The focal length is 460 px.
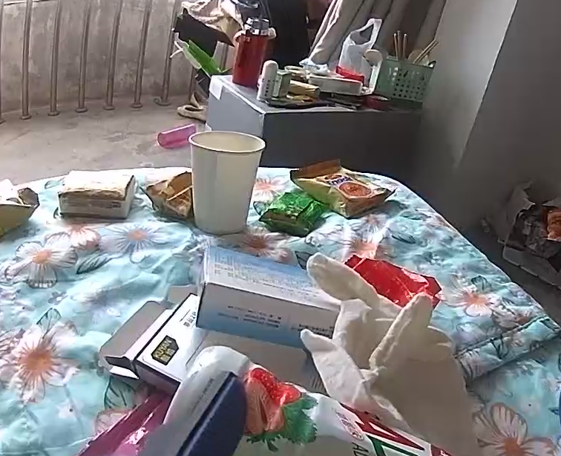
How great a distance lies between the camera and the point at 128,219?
0.441 m

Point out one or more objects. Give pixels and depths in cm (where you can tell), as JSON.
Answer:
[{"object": "cluttered grey cabinet", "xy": [317, 119], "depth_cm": 115.2}, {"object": "floral quilt", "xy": [5, 327]}, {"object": "paper cup", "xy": [224, 190], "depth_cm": 41.5}, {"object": "blue-white box", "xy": [257, 294], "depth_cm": 26.7}, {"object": "red wrapper", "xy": [398, 279], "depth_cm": 36.3}, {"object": "white glove", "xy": [391, 350], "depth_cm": 25.2}]

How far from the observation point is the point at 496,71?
122.8cm

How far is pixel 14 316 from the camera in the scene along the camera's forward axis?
306 millimetres

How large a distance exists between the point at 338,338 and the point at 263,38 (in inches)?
44.14

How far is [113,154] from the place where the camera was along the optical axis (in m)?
1.726

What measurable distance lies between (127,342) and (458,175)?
1339 mm

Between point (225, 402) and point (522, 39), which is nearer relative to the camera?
point (225, 402)

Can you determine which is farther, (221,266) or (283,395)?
(221,266)

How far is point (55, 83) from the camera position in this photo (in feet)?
6.449

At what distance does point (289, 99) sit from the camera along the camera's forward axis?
118.9 centimetres

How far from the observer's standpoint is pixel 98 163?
5.381ft

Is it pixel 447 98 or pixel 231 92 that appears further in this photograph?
pixel 447 98

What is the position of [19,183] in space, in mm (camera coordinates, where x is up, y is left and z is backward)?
(173, 958, -1451)

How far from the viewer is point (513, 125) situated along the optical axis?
4.641 feet

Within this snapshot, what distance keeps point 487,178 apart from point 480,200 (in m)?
0.093

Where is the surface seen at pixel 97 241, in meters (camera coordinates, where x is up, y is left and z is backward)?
(-0.009, 0.166, -0.388)

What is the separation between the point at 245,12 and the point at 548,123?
119.7 centimetres
